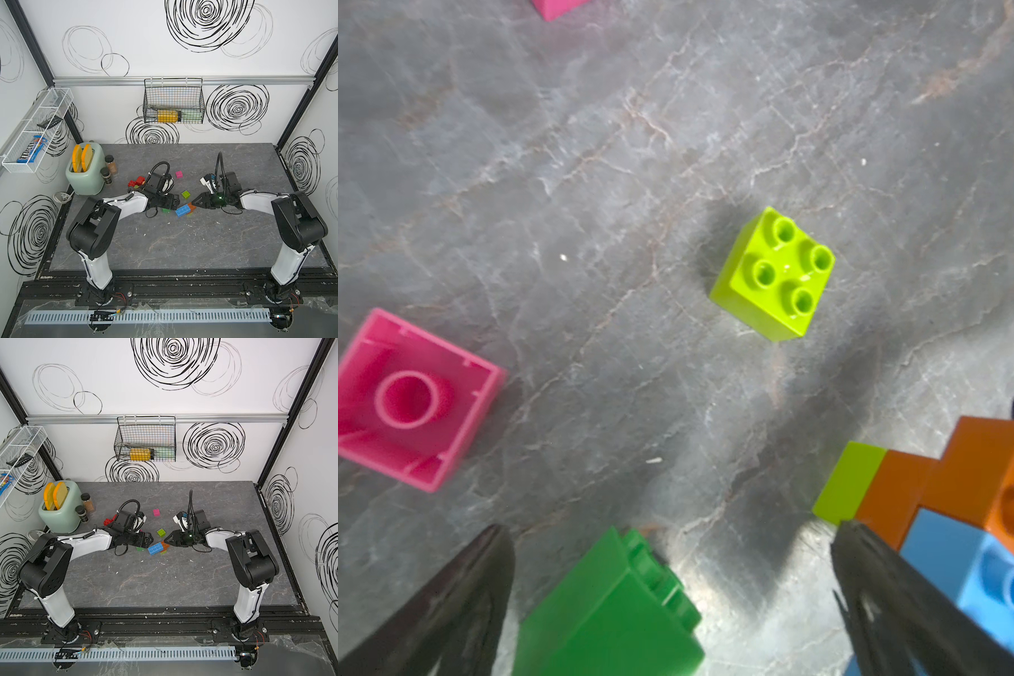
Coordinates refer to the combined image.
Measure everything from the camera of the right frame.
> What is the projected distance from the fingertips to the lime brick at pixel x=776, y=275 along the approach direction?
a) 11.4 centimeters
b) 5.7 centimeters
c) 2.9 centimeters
b) 5.7 centimeters
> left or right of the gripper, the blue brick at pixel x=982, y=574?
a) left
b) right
b) right
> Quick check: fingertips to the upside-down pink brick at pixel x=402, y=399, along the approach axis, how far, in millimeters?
19 millimeters.
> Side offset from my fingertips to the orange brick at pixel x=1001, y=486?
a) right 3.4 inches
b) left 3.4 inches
a) right 3.4 inches
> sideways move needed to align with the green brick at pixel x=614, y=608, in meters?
Left 0.014 meters.
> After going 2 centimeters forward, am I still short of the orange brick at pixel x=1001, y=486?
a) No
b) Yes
a) No
